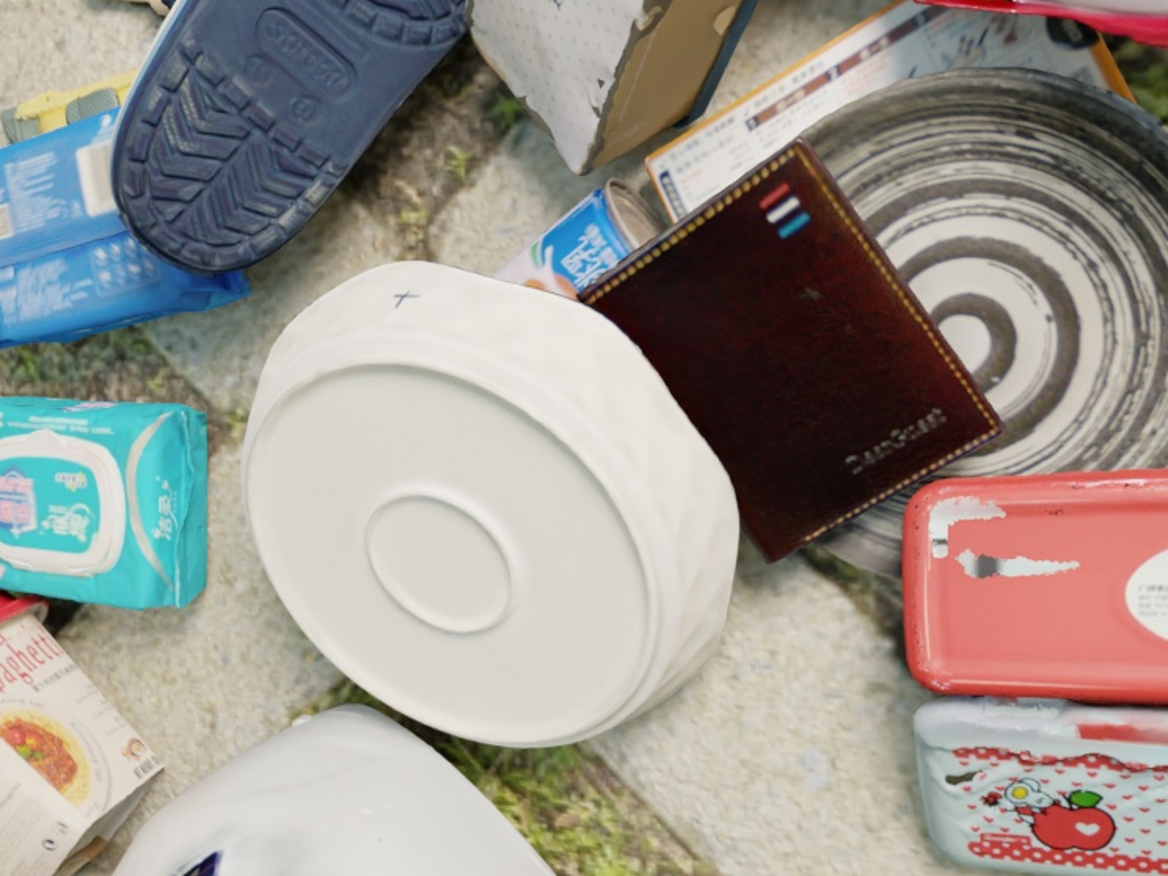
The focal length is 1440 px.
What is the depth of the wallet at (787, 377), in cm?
49.2
